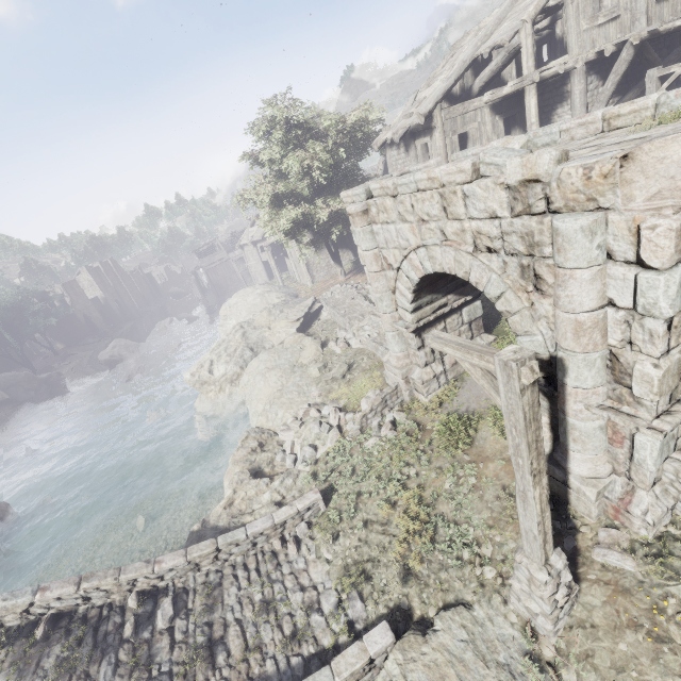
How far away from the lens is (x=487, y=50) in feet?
44.2

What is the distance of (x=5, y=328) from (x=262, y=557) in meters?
54.2

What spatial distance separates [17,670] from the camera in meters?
6.43

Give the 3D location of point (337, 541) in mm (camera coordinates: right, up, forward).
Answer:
(-67, -5058, 8586)

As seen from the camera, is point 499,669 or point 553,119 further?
point 553,119

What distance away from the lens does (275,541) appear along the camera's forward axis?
9.14m

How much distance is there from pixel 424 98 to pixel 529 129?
17.4ft

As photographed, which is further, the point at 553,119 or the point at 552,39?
the point at 552,39

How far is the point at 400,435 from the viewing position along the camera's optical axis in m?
9.83

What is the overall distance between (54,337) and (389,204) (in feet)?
240

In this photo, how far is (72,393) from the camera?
123ft

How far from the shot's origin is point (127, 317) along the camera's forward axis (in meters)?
72.7

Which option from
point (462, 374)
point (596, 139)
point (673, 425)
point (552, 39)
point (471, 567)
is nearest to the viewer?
point (673, 425)

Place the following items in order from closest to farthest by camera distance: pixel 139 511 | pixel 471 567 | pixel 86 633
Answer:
pixel 471 567
pixel 86 633
pixel 139 511

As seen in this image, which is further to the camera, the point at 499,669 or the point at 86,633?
the point at 86,633

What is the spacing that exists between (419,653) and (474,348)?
5525 mm

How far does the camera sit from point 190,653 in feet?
22.4

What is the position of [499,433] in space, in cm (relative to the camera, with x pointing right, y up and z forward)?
(376, -220, 805)

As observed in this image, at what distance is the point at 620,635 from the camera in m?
4.84

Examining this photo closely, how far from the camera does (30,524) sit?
56.4 feet

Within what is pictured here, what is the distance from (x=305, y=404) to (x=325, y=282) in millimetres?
19944

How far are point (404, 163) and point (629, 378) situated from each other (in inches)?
659

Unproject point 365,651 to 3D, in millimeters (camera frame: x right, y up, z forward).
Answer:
(440, -5481, 5996)
